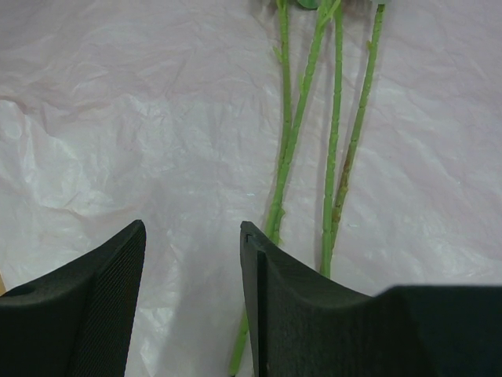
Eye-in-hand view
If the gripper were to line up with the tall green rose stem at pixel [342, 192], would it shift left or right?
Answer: right
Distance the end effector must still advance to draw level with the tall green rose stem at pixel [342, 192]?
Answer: about 2.1 in
